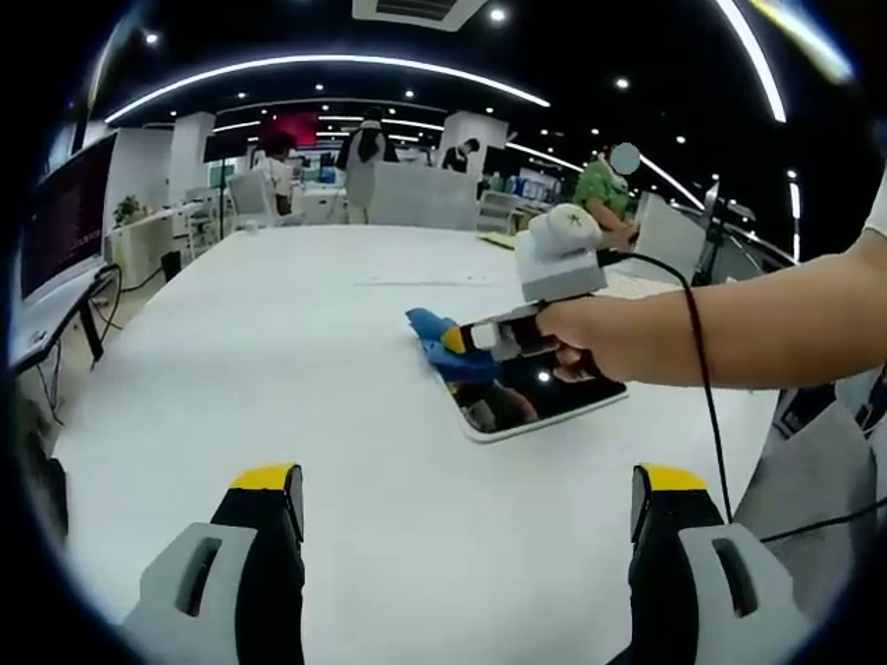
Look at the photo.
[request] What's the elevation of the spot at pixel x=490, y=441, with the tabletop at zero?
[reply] 0.000 m.
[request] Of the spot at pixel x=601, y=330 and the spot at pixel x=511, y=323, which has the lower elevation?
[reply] The spot at pixel x=511, y=323.
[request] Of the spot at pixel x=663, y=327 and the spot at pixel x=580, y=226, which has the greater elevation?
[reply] The spot at pixel x=580, y=226.
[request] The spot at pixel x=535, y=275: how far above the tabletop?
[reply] 0.134 m.
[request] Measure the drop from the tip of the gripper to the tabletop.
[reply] 0.088 m.
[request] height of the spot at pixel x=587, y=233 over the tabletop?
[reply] 0.178 m.
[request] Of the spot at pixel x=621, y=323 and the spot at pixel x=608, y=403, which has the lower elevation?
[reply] The spot at pixel x=608, y=403.
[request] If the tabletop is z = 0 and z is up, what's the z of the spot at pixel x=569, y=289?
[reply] 0.132 m.
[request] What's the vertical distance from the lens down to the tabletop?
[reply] 0.194 m.
